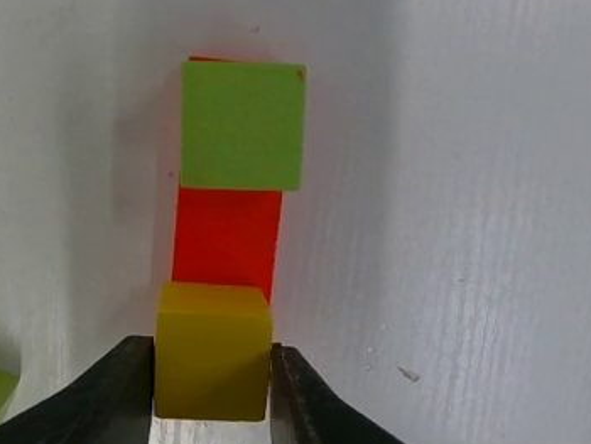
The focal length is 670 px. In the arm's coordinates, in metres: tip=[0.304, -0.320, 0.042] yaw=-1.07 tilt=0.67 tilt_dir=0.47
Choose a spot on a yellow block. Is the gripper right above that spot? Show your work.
Yellow block: pixel (213, 330)
Going straight down, the gripper lands at: (207, 358)
Error right in the picture ≈ 0.002 m
Error up in the picture ≈ 0.009 m
Picture right, in the arm's axes = (cos(yaw), sin(yaw)) = (cos(-1.07), sin(-1.07)) = (0.480, -0.877)
Picture up, in the arm's axes = (-sin(yaw), cos(yaw)) = (0.877, 0.480)
Move = error right × picture right + error up × picture up = 0.002 × (0.480, -0.877) + 0.009 × (0.877, 0.480) = (0.009, 0.003) m
Target = tip + move = (0.304, -0.320) + (0.009, 0.003) = (0.313, -0.317) m
Length of the move = √(0.009² + 0.003²) = 0.009 m
Lined up (within 0.02 m)? 0.009 < 0.02, so yes
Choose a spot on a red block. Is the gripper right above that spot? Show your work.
Red block: pixel (225, 228)
Going straight down, the gripper lands at: (207, 358)
Error right in the picture ≈ 0.004 m
Error up in the picture ≈ 0.028 m
Picture right, in the arm's axes = (cos(yaw), sin(yaw)) = (cos(-1.07), sin(-1.07)) = (0.480, -0.877)
Picture up, in the arm's axes = (-sin(yaw), cos(yaw)) = (0.877, 0.480)
Move = error right × picture right + error up × picture up = 0.004 × (0.480, -0.877) + 0.028 × (0.877, 0.480) = (0.026, 0.010) m
Target = tip + move = (0.304, -0.320) + (0.026, 0.010) = (0.330, -0.310) m
Length of the move = √(0.026² + 0.010²) = 0.028 m
Lined up (within 0.02 m)? 0.028 ≥ 0.02, so no
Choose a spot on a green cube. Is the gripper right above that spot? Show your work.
Green cube: pixel (243, 108)
Going straight down, the gripper lands at: (207, 358)
Error right in the picture ≈ 0.008 m
Error up in the picture ≈ 0.054 m
Picture right, in the arm's axes = (cos(yaw), sin(yaw)) = (cos(-1.07), sin(-1.07)) = (0.480, -0.877)
Picture up, in the arm's axes = (-sin(yaw), cos(yaw)) = (0.877, 0.480)
Move = error right × picture right + error up × picture up = 0.008 × (0.480, -0.877) + 0.054 × (0.877, 0.480) = (0.051, 0.019) m
Target = tip + move = (0.304, -0.320) + (0.051, 0.019) = (0.355, -0.301) m
Length of the move = √(0.051² + 0.019²) = 0.054 m
Lined up (within 0.02 m)? 0.054 ≥ 0.02, so no
